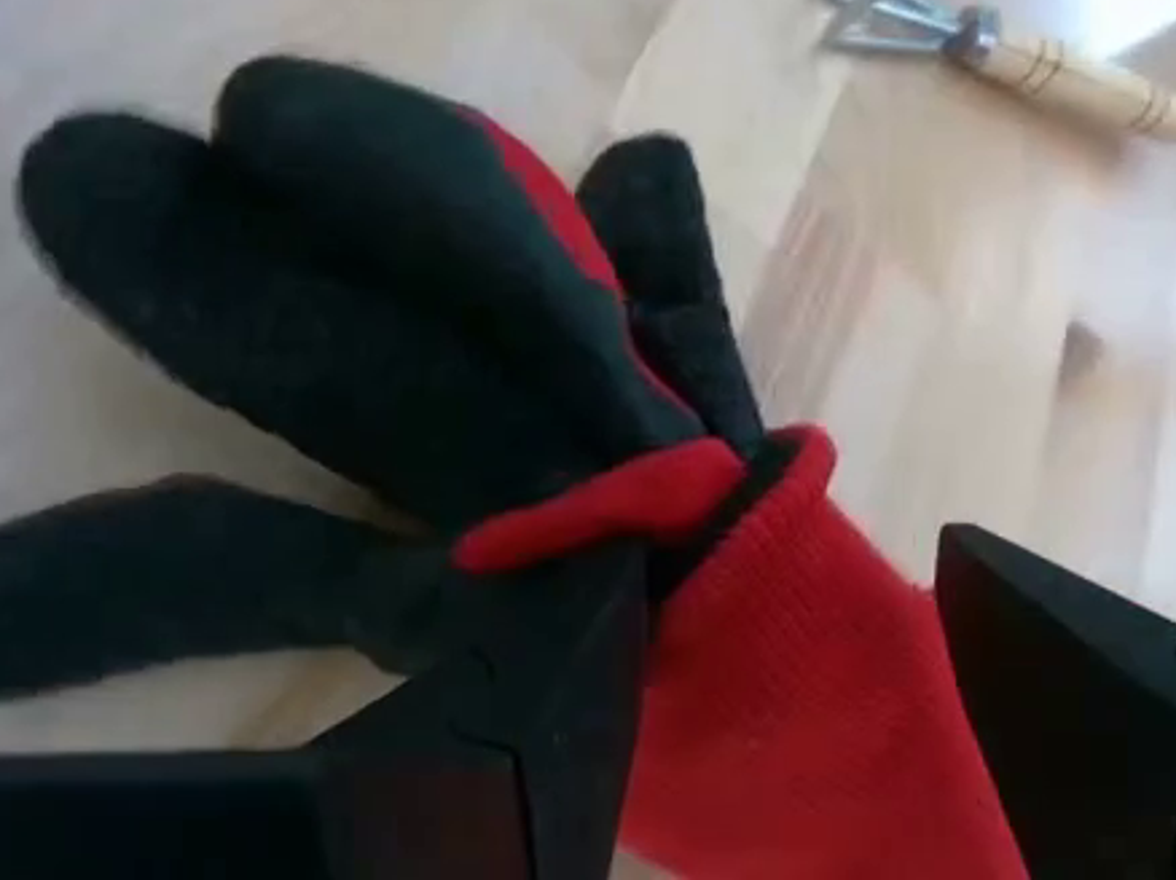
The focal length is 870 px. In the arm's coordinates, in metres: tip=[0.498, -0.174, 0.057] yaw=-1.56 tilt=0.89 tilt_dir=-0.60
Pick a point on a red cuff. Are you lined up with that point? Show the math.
Red cuff: at (763, 583)
Spot straight below the gripper: (785, 557)
Gap right in the image ≈ -0.012 m
Gap up in the image ≈ -0.006 m
Image right, in the arm's axes = (cos(yaw), sin(yaw)) = (cos(-1.56), sin(-1.56)) = (0.011, -1.000)
Image up, in the arm's axes = (-sin(yaw), cos(yaw)) = (1.000, 0.011)
Move = gap right × image right + gap up × image up = -0.012 × (0.011, -1.000) + (-0.006) × (1.000, 0.011) = (-0.006, 0.012) m
Goal = tip + move = (0.498, -0.174) + (-0.006, 0.012) = (0.492, -0.162) m
Length of the move = √((-0.006)² + 0.012²) = 0.013 m
Lined up (within 0.02 m)? 0.013 < 0.02, so yes
